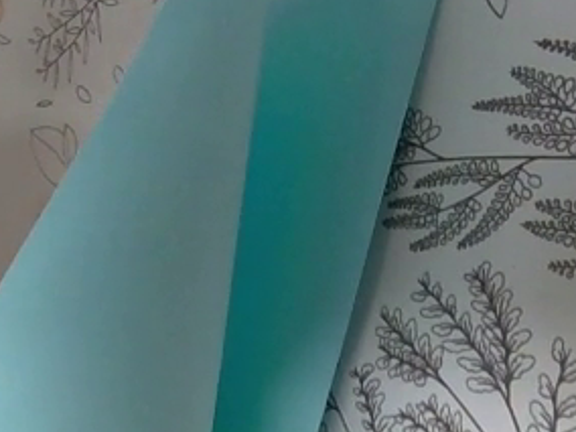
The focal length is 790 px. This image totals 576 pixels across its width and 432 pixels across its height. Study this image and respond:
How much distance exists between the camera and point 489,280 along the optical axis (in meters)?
0.132

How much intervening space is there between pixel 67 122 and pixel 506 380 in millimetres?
139

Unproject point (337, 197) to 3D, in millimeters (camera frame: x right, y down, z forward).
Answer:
(9, -3, 146)

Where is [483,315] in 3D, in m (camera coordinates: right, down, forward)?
(0.032, 0.017, 0.132)

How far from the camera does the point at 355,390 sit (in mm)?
147

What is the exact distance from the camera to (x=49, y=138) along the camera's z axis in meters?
0.222

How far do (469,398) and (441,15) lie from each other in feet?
0.217

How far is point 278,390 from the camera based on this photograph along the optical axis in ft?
0.481

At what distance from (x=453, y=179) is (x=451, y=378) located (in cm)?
3.4

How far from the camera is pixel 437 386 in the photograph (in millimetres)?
136

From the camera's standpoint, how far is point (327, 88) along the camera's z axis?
0.491 ft

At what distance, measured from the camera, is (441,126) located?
0.141m

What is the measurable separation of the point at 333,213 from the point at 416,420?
0.040 metres

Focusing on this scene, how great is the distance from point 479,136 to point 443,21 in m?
0.022

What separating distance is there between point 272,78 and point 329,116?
0.016 metres

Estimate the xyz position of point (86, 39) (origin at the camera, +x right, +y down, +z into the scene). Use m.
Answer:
(-0.053, -0.046, 0.213)

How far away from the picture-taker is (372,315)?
5.77 inches

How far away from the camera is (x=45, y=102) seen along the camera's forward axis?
0.224 meters
